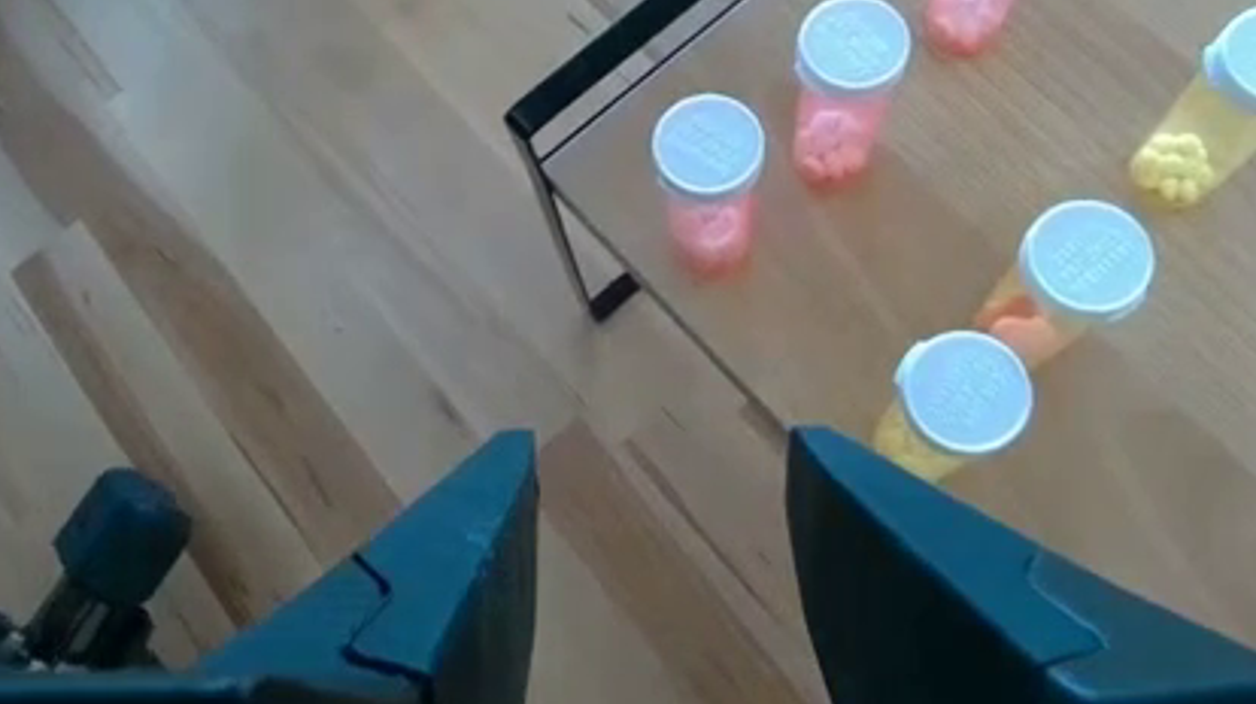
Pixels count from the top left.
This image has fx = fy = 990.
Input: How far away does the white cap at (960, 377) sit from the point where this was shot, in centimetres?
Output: about 20.9 centimetres
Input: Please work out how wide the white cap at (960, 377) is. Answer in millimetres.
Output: about 27 millimetres
